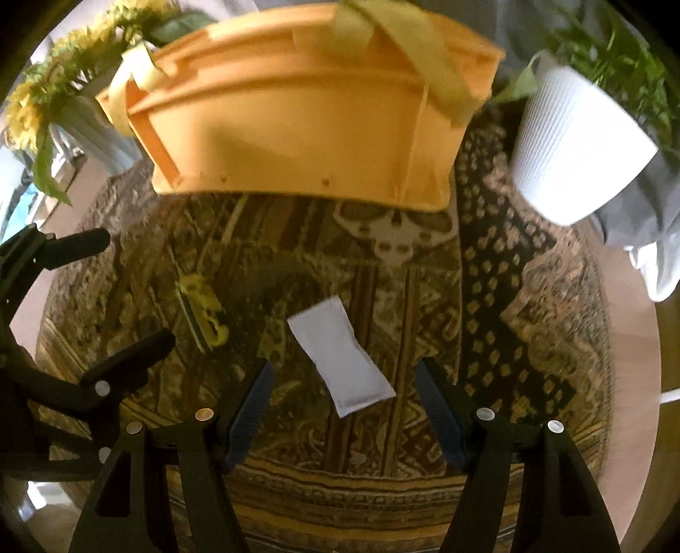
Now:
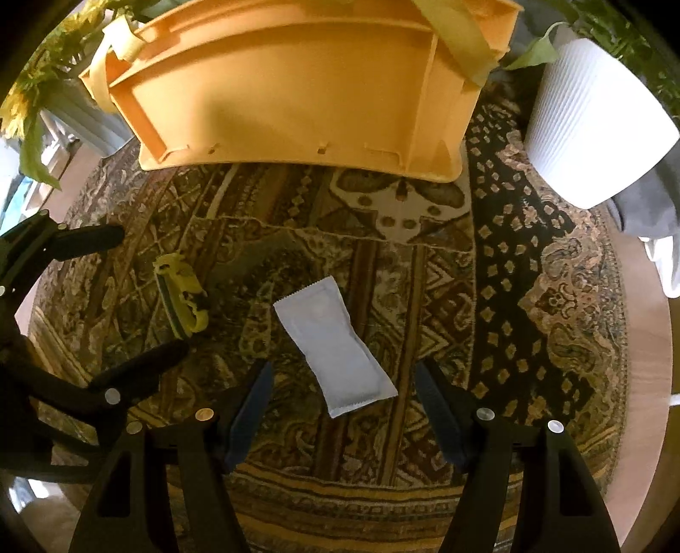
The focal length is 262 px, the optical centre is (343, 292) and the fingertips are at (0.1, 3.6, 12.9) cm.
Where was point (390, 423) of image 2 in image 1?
[390, 421]
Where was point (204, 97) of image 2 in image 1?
[218, 130]
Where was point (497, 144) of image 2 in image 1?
[483, 170]
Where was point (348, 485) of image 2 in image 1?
[355, 477]
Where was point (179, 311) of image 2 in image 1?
[202, 327]
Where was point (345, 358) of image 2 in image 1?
[350, 365]
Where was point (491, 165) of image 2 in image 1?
[477, 191]
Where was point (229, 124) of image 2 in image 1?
[240, 157]
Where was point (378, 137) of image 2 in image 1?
[375, 172]
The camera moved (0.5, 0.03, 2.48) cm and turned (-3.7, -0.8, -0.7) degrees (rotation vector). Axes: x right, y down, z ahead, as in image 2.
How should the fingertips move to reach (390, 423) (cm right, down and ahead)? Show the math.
Same point in image 1: (390, 421)
Lens distortion: large, but it has little effect on this depth
Corrected for the turn = (390, 421) rotated by (3.7, 0.8, 0.7) degrees = (391, 401)
Parallax in y = 401 - 423 = -22 px
Pixels from centre = 401 - 292 = 109 px
Depth = (focal length * move down - pixels from centre * move ahead) / parallax = (262 * 0.03 - 109 * 2.48) / (-22) = (7.86 - 270.32) / (-22) = -262.46 / (-22) = 11.9 cm
Right of the camera ~ 2.3 cm
Down from the camera ~ 6.6 cm
From the fingertips = (right, down, depth) - fingertips = (2.3, 6.6, 11.9) - (0.1, 3.6, 12.9) = (2.2, 3.0, -1.0) cm
If I closed now, would that point be between the fingertips? no
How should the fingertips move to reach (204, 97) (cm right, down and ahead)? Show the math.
Same point in image 1: (218, 130)
Lens distortion: too large to triangulate
Depth by eye ~ 12.4 cm
Right of the camera ~ -9.7 cm
Down from the camera ~ -13.5 cm
From the fingertips = (right, down, depth) - fingertips = (-9.7, -13.5, 12.4) - (0.1, 3.6, 12.9) = (-9.8, -17.1, -0.5) cm
If I closed now, would that point be between the fingertips? no
